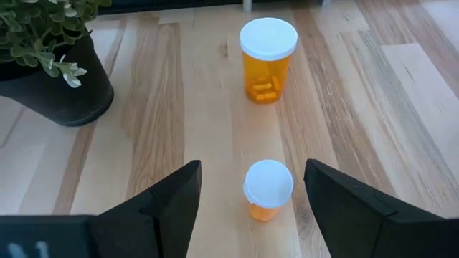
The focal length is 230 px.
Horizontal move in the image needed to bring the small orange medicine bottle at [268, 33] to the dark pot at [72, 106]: left.
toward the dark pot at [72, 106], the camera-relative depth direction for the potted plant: farther
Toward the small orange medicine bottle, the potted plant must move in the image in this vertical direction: up.
